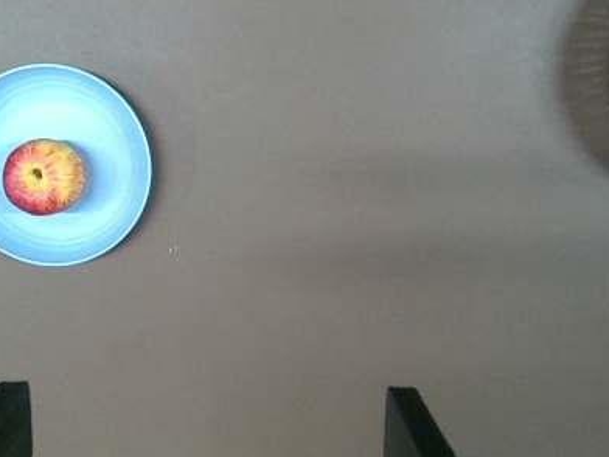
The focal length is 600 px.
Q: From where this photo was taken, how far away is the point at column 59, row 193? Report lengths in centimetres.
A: 53.3 cm.
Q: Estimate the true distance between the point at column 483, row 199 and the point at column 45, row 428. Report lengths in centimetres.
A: 53.2 cm.
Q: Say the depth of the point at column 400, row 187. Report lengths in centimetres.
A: 63.4 cm.
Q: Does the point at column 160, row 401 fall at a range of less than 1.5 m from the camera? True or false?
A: True.
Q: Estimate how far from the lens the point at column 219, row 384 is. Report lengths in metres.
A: 0.659 m.
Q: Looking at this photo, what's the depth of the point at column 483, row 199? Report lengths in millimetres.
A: 647 mm.
